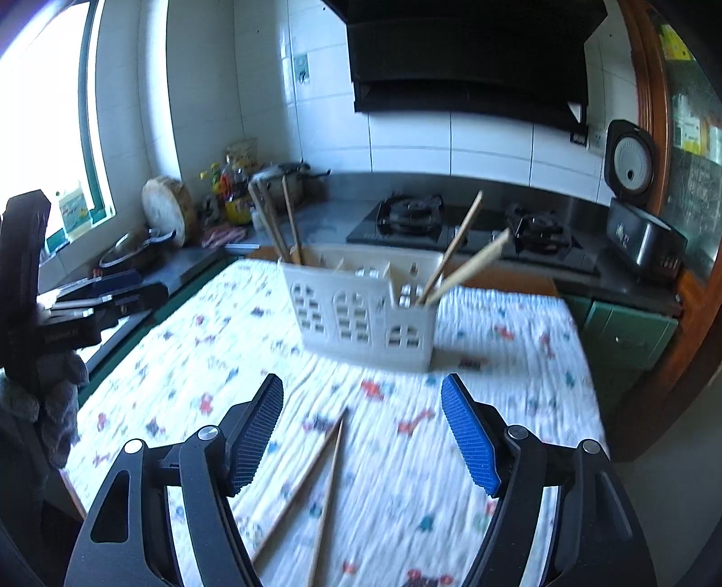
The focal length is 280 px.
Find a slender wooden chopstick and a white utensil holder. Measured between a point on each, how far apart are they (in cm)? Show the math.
Slender wooden chopstick: pixel (294, 231), depth ≈ 35.2 cm
White utensil holder: pixel (354, 296), depth ≈ 30.6 cm
Offset in the image plane ≈ 12.0 cm
Depth offset = 35.2 - 30.6 = 4.6 cm
Distance = sqrt(offset in the image plane^2 + depth offset^2) = sqrt(12.0^2 + 4.6^2) = 12.9 cm
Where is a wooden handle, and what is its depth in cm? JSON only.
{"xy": [490, 253], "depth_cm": 19.4}
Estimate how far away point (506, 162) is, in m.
0.857
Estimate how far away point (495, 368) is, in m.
0.343
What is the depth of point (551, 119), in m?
0.639
